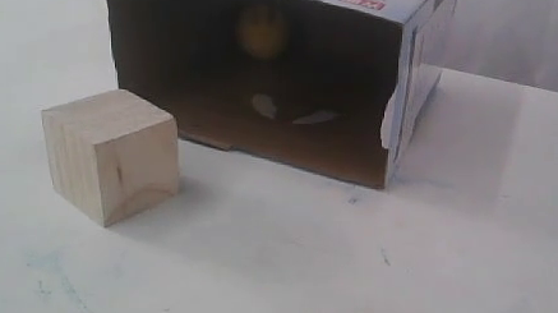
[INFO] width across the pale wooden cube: 0.09 m
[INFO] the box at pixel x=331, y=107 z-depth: 0.59 m
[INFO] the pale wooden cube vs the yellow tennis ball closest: The pale wooden cube
